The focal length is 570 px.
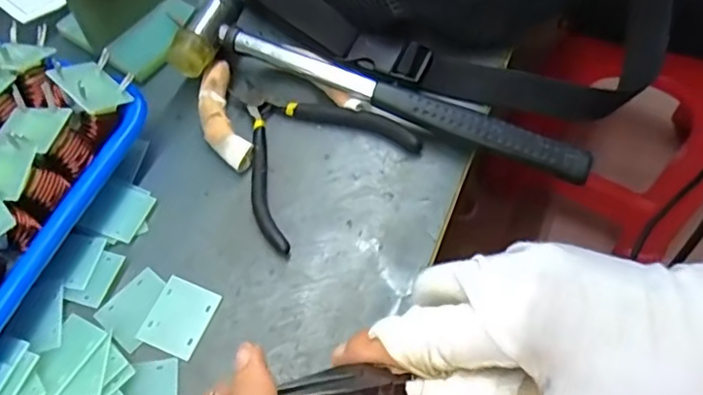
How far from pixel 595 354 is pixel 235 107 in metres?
0.255

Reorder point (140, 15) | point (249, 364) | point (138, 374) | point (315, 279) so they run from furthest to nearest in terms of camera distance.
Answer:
point (140, 15)
point (315, 279)
point (138, 374)
point (249, 364)

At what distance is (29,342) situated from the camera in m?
0.269

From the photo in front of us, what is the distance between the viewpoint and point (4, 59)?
0.992 feet

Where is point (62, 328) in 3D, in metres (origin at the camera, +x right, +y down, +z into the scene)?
(-0.140, 0.064, 0.275)

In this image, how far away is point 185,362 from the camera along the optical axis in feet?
0.886

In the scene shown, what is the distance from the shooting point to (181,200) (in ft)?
1.044

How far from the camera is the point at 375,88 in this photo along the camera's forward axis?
0.330 m

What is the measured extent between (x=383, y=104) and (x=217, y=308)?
14.7cm

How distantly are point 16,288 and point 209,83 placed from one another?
0.152m

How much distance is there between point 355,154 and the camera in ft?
1.099

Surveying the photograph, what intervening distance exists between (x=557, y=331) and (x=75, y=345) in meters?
0.217

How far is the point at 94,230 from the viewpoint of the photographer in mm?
302

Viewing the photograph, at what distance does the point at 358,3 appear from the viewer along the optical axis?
0.357 meters

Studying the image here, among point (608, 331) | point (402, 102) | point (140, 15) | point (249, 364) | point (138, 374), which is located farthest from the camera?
point (140, 15)

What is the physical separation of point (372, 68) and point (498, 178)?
73.6cm

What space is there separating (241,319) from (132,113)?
0.130 m

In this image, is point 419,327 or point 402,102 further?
point 402,102

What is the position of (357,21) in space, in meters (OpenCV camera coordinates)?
(0.004, -0.113, 0.365)

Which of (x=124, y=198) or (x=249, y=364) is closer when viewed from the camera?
(x=249, y=364)

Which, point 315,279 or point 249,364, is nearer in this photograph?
point 249,364

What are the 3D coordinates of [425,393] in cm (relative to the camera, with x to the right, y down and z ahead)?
(2.6, 6.8, 19.8)

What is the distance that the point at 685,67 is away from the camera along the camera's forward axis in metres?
0.799
